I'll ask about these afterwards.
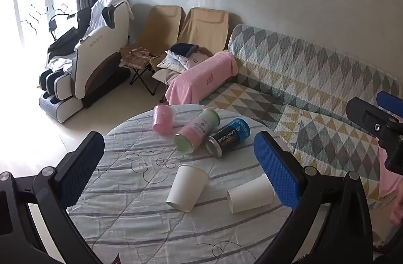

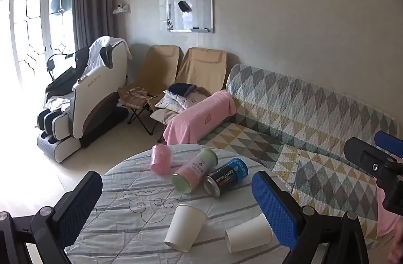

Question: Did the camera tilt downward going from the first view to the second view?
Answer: no

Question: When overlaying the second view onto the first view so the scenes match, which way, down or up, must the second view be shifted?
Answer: up

